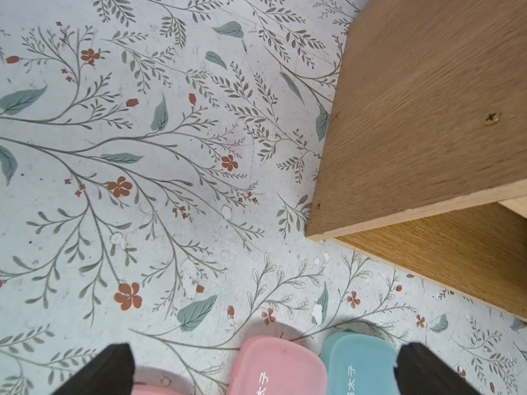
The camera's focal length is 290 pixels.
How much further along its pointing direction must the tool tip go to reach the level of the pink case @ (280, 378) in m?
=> 0.071 m in the pointing direction.
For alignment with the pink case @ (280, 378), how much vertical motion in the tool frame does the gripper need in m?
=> Move 0.122 m down.
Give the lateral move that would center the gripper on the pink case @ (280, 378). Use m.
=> I'd say 0.005 m to the right.
